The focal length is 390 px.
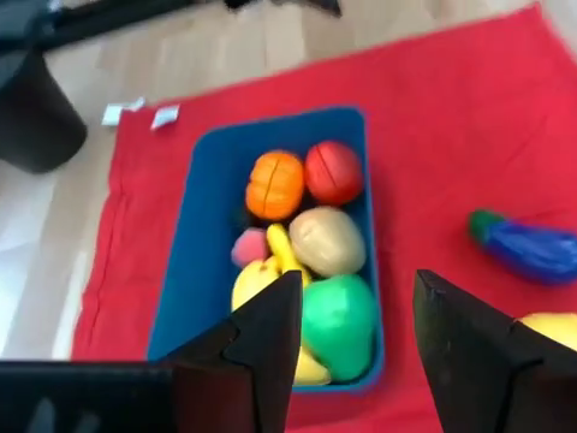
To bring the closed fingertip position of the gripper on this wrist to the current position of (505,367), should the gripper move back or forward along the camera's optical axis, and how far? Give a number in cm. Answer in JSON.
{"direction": "back", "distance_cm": 5.1}

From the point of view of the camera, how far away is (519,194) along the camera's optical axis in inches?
10.36

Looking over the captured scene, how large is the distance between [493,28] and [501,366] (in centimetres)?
40.3

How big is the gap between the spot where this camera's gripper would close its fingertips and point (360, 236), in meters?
0.150

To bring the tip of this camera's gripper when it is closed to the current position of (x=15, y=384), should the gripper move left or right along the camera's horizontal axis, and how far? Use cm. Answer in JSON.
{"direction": "left", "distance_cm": 4.5}

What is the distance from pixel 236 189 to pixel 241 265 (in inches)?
2.74

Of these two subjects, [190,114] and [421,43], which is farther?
[190,114]

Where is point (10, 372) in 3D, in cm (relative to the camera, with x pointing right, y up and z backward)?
(-2.5, -1.4, -3.7)

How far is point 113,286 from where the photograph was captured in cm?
33.0

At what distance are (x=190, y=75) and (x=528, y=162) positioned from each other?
37.3 cm

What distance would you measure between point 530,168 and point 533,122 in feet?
0.157

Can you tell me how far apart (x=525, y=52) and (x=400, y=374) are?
304mm

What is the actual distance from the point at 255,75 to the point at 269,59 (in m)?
0.027

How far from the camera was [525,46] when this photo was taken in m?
0.337

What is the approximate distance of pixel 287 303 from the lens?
0.271 ft

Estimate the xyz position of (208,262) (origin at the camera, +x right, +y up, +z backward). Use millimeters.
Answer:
(-55, -32, -277)

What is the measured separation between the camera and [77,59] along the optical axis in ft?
1.876

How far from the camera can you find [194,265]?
26.1 centimetres

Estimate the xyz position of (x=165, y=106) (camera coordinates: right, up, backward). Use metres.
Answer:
(-0.135, 0.122, -0.446)

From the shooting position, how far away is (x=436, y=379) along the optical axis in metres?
0.084

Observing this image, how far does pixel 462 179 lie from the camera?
0.931ft

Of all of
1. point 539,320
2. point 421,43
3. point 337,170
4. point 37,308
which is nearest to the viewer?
point 539,320

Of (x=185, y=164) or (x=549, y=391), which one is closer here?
(x=549, y=391)

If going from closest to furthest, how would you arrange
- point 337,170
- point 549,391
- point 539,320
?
point 549,391, point 539,320, point 337,170

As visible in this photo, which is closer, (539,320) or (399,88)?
(539,320)

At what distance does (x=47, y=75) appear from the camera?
407 mm

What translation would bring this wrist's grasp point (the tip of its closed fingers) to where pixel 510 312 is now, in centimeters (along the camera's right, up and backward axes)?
(11.4, -3.8, -11.5)
